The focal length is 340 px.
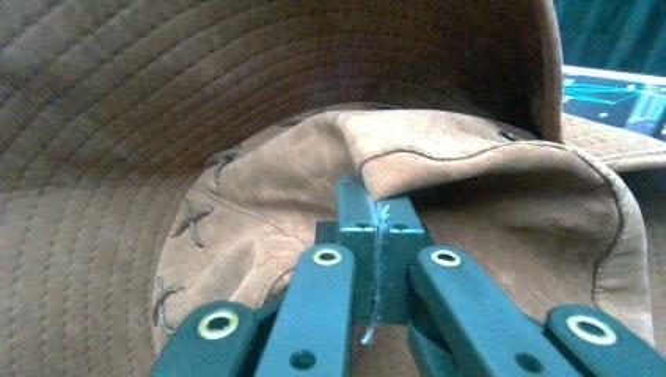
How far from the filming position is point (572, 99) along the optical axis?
130.9 cm

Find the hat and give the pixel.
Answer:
(439, 157)
